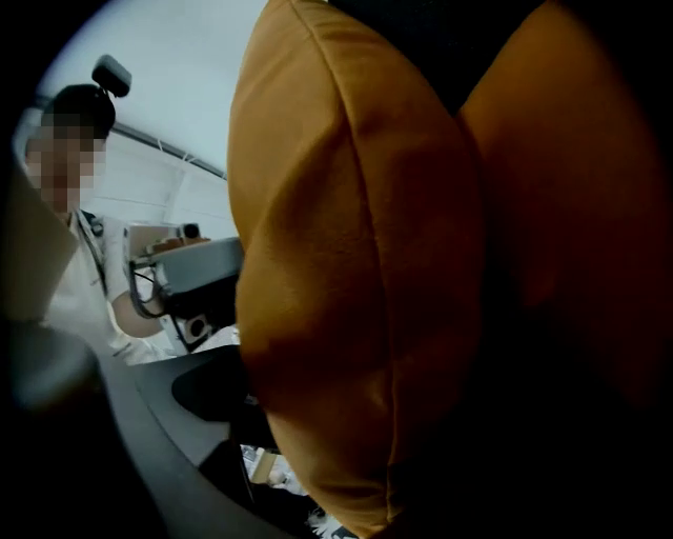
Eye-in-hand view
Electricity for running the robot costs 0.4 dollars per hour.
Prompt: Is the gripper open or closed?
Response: Can't tell from this view

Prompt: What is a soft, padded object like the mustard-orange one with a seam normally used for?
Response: Probably cushioning or resting against

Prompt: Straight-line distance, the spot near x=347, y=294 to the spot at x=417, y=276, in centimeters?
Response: 3.3

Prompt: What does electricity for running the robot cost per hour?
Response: 0.4 dollars

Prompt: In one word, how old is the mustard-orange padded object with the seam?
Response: Unknown

